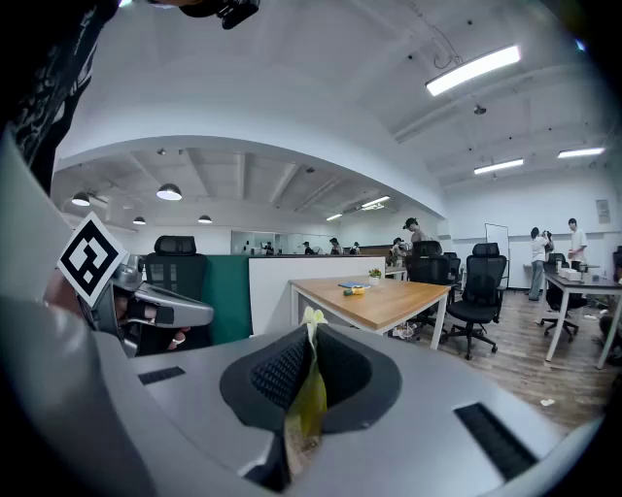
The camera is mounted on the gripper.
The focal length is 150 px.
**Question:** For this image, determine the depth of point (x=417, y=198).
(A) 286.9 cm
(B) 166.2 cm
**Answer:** A

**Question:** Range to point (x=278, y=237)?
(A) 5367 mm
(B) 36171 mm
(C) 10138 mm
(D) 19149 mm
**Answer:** A

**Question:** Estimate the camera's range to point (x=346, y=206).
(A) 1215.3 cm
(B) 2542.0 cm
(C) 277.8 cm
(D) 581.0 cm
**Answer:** D

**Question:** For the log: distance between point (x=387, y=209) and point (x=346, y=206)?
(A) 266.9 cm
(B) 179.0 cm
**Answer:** B

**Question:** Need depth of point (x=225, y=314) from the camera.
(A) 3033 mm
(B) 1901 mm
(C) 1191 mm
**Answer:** C

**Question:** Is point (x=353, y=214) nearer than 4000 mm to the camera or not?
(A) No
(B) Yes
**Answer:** A

